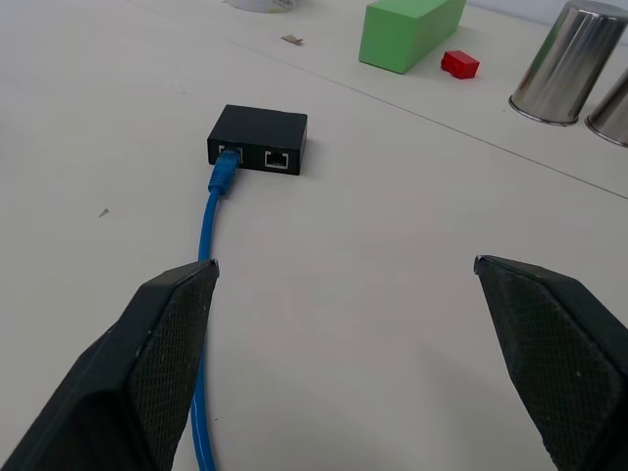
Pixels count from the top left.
Point <585, 74> sits 30 cm from the camera.
Along the camera's viewing axis, point <336, 428> is 13 cm out.
By my estimate, point <90, 352> is 6 cm from the camera.
The distance between the camera and point <197, 246> comes out to 19 cm.
From the lens, point <551, 95> is about 32 cm away.
Looking through the camera, point <607, 55> is about 30 cm away.
Straight-line distance, point <551, 95> to point <158, 417>: 37 cm.
